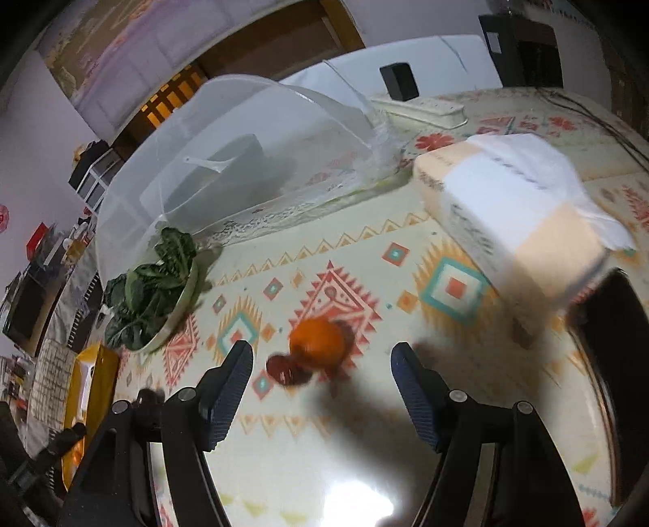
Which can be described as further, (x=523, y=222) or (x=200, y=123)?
(x=200, y=123)

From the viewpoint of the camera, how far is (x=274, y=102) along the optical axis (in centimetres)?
22.0

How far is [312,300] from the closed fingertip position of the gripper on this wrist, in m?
0.075

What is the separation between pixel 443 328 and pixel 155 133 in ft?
1.577

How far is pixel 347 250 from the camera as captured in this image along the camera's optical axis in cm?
21.6

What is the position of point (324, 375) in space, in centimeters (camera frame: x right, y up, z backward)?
(0.2, -6.4, -15.9)

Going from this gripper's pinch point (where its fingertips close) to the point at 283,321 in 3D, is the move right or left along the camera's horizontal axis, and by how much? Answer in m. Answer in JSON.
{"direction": "left", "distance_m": 0.032}

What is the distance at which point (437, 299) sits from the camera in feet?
0.506

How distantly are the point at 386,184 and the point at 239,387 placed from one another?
235mm

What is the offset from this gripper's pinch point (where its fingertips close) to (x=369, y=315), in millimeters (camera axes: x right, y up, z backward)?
(33, 12, -42)

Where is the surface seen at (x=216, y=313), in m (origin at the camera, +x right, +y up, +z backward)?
(-0.110, -0.035, -0.245)

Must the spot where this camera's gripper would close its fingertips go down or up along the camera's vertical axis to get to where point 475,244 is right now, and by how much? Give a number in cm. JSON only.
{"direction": "up", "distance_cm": 5.8}

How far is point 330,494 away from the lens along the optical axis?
10.8 centimetres

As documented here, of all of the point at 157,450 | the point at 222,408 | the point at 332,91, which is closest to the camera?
the point at 222,408

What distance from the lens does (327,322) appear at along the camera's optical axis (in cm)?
15.5

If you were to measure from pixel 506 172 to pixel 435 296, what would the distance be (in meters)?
0.095

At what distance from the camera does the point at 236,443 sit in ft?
0.499

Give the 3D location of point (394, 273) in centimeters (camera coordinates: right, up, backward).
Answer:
(5.5, 0.5, -18.2)

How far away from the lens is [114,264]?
430mm

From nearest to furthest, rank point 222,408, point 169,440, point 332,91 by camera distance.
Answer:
point 169,440 → point 222,408 → point 332,91

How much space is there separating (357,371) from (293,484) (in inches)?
3.52

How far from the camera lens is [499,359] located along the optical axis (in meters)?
0.113

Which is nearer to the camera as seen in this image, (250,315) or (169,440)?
(169,440)

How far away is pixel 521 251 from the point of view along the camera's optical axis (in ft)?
0.298

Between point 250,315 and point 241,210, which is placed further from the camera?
point 241,210

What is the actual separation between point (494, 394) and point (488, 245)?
8.5cm

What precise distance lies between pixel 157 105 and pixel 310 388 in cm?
169.9
